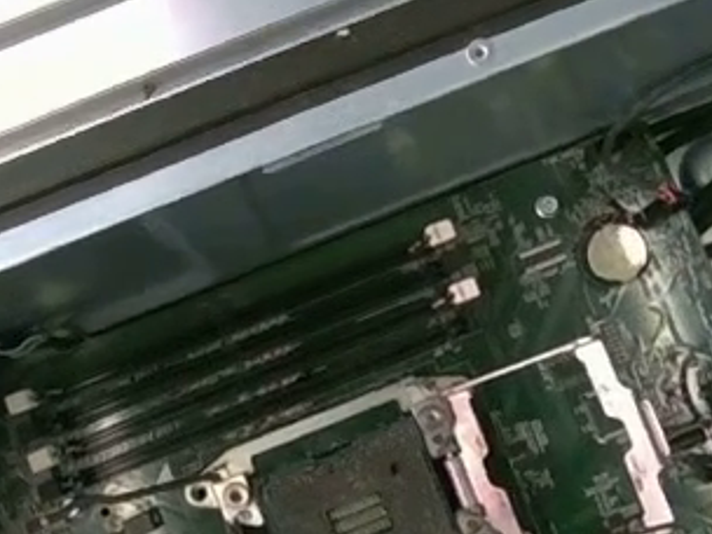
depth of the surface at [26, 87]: 0.353 m.
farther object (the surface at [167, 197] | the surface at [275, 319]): The surface at [275, 319].
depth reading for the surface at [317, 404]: 0.311 m.
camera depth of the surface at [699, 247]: 0.321 m.
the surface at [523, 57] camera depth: 0.176 m.
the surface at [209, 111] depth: 0.171 m.
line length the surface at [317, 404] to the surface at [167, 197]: 0.153 m.
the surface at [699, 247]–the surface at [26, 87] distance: 0.251 m.
